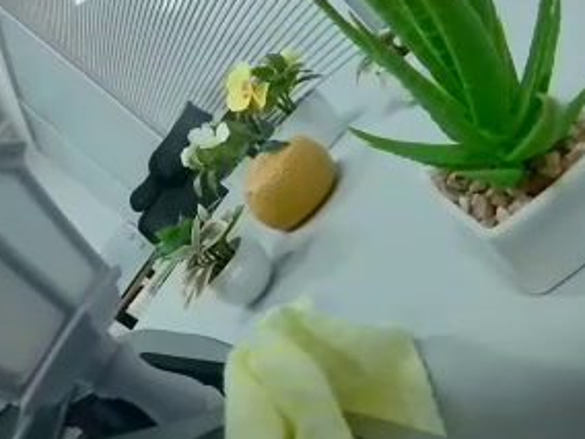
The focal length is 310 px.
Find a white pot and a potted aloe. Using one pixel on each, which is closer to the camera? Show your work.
White pot: pixel (248, 273), depth ≈ 25.0 cm
Potted aloe: pixel (526, 172), depth ≈ 6.9 cm
Comparison: 6.9 < 25.0
Answer: potted aloe
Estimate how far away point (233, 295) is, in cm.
25.2
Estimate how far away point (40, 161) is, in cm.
296.6
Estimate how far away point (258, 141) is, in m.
0.44
